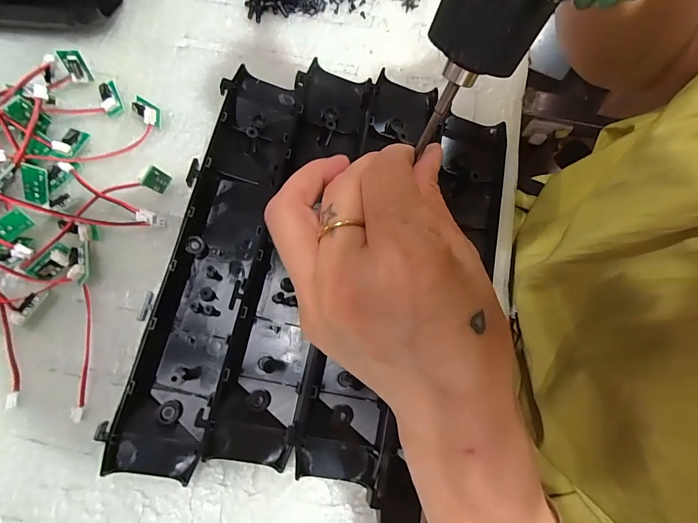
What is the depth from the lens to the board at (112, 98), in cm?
28.6
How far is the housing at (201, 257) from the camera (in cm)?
24.7
